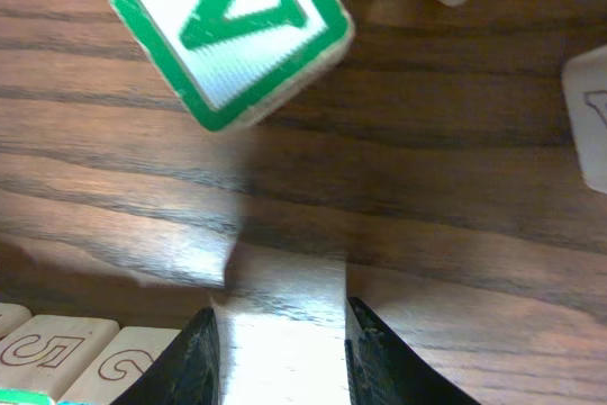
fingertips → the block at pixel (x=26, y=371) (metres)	0.059
